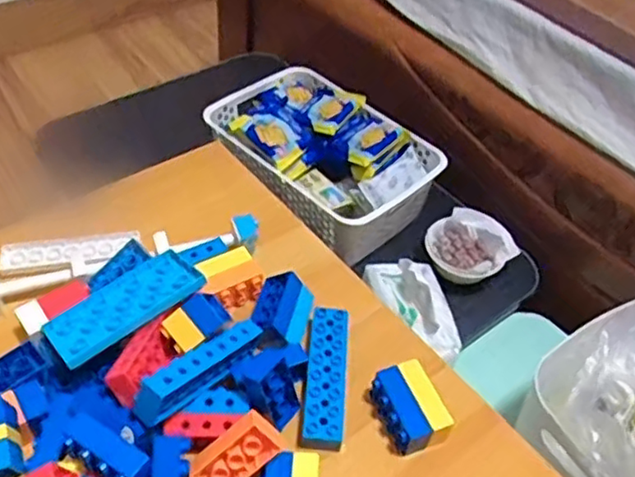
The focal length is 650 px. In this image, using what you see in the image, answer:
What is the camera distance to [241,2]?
1319 mm

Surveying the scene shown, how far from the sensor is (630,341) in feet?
2.535

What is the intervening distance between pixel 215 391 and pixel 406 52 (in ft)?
2.274

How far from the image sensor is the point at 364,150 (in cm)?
89.2

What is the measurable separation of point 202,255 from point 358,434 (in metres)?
0.219

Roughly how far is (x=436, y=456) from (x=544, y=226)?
50.8 centimetres

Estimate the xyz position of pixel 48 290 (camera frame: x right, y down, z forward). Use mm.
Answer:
(-246, 48, 596)

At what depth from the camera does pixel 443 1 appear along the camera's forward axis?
3.221ft

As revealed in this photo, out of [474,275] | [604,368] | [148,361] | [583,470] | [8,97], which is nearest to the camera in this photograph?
[148,361]

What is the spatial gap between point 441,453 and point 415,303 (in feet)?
0.915

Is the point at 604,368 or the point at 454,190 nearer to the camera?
the point at 604,368

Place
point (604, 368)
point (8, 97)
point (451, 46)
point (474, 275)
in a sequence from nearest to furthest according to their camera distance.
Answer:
point (604, 368) < point (474, 275) < point (451, 46) < point (8, 97)

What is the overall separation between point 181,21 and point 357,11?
0.985 m

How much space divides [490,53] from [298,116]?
11.54 inches

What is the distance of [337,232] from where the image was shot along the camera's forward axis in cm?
85.4

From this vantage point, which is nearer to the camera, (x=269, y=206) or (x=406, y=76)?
(x=269, y=206)

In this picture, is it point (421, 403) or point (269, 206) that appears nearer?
point (421, 403)

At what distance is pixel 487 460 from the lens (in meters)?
0.533

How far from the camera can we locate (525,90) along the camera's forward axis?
92.1 cm

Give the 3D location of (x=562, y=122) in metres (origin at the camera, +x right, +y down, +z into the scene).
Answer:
(0.335, -0.159, 0.894)

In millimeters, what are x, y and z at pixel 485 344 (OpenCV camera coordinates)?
(247, 156, 962)

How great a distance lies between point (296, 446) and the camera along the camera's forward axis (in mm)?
530

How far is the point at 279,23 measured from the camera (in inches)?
49.60
